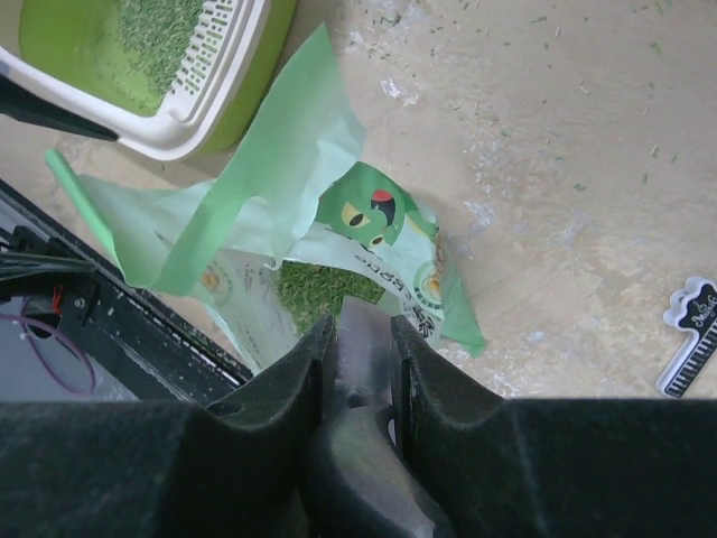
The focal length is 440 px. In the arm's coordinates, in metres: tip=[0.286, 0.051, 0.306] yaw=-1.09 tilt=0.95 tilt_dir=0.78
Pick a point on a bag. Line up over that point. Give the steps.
Bag: at (350, 206)
Spot straight below the gripper: (482, 289)
Offset right in the picture ≈ -0.094 m
Offset up in the picture ≈ 0.071 m
Picture right, in the arm's axes = (cos(yaw), sin(yaw)) = (cos(-1.09), sin(-1.09)) = (0.462, -0.887)
Picture up, in the arm's axes = (-sin(yaw), cos(yaw)) = (0.887, 0.462)
Move = offset right × picture right + offset up × picture up = -0.094 × (0.462, -0.887) + 0.071 × (0.887, 0.462) = (0.020, 0.116) m
New position = tip + move = (0.286, 0.051) + (0.020, 0.116) = (0.306, 0.167) m
Distance to move = √(0.020² + 0.116²) = 0.118 m
Already lined up (within 0.02 m)? 0.118 ≥ 0.02, so no
